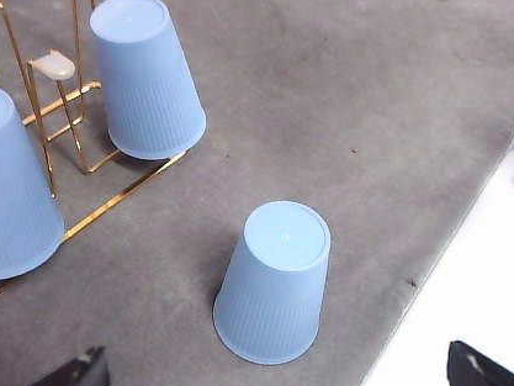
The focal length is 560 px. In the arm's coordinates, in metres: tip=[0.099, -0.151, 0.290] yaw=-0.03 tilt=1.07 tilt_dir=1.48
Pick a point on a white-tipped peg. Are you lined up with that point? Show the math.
White-tipped peg: pixel (56, 63)
Where the gripper would land if lowered vertically: below the picture
Offset right in the picture ≈ -0.135 m
Offset up in the picture ≈ 0.261 m
Picture right, in the arm's axes = (cos(yaw), sin(yaw)) = (cos(-0.03), sin(-0.03)) = (1.000, -0.030)
Picture up, in the arm's axes = (-sin(yaw), cos(yaw)) = (0.030, 1.000)
Move = offset right · picture right + offset up · picture up = -0.135 · (1.000, -0.030) + 0.261 · (0.030, 1.000) = (-0.127, 0.265) m
New position = tip + move = (0.099, -0.151) + (-0.127, 0.265) = (-0.028, 0.114) m
Length of the move = √((-0.127)² + 0.265²) = 0.294 m
Lined up (within 0.02 m)? 0.294 ≥ 0.02, so no
